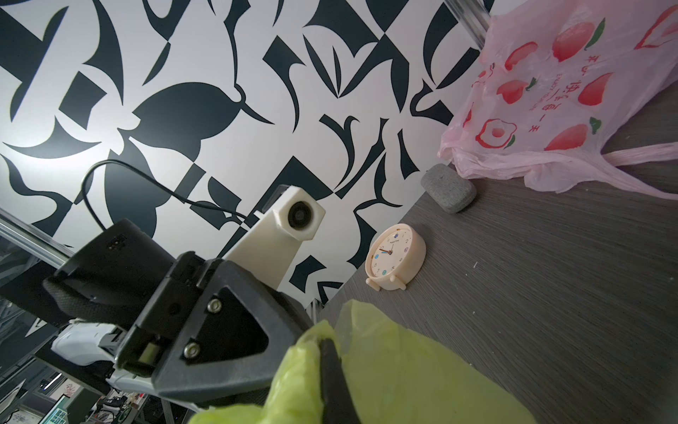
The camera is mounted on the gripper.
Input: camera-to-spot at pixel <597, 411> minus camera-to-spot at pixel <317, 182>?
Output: roughly -0.429 metres
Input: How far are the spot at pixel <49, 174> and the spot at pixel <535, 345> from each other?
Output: roughly 0.926 metres
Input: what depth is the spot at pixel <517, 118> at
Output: roughly 0.402 metres
